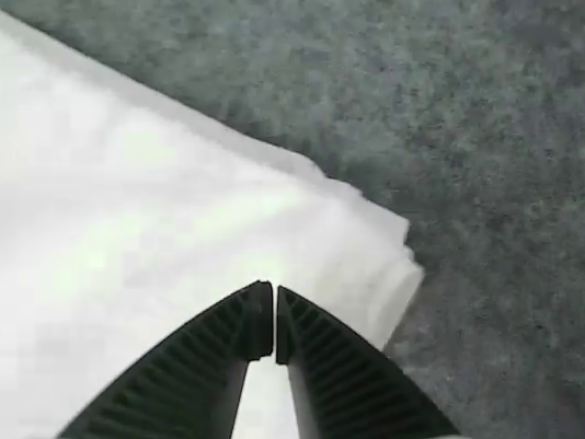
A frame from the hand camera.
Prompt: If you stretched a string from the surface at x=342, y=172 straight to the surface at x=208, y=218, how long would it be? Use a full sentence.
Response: The Euclidean distance from the surface at x=342, y=172 to the surface at x=208, y=218 measures 50 mm.

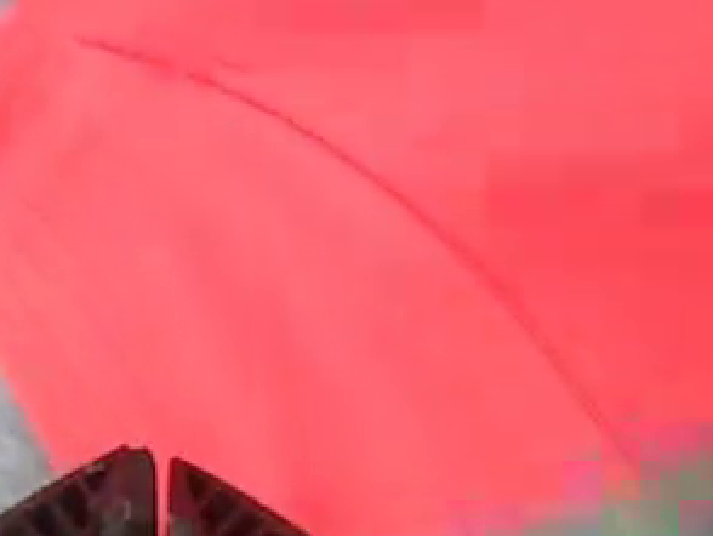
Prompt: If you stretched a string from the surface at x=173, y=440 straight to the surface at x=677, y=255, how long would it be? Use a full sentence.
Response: The Euclidean distance from the surface at x=173, y=440 to the surface at x=677, y=255 measures 104 mm.

